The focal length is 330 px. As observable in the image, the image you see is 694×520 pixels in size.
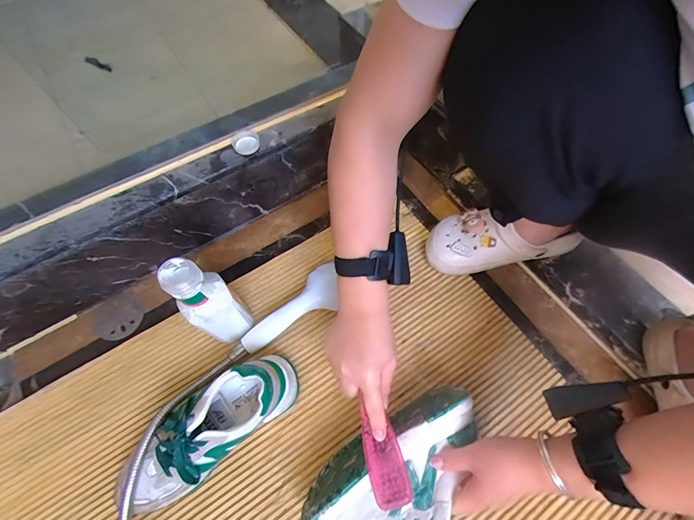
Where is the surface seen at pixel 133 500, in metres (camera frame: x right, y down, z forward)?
(-0.248, 0.280, 0.380)

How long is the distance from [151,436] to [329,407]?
0.225 meters

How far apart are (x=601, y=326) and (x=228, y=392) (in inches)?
22.18

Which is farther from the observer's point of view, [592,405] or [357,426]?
[357,426]

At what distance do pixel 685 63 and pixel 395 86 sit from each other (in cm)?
17.7

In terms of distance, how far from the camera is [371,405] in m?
0.361

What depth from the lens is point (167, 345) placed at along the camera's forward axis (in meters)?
0.504

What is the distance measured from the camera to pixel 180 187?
470 millimetres

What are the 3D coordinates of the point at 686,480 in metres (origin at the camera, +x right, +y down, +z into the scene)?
(0.241, 0.157, 0.233)

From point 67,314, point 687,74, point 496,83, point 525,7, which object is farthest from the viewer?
point 67,314

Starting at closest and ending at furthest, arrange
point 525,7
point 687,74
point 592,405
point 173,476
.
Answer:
point 687,74
point 525,7
point 592,405
point 173,476

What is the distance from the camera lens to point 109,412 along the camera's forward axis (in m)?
0.461

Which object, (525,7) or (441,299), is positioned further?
(441,299)

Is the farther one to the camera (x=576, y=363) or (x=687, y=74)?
(x=576, y=363)

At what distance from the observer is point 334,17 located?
109.3 cm

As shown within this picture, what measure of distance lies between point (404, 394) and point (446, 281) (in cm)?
19.9

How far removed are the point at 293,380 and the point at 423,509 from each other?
21.7 centimetres

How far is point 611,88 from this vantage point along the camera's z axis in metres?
0.187

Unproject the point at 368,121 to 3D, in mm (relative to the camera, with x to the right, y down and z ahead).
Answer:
(21, -134, 316)

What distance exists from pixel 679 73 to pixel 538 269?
0.428m

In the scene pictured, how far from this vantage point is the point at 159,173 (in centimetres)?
47.7

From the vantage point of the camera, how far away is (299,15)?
93.5 cm

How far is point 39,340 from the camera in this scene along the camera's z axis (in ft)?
1.678
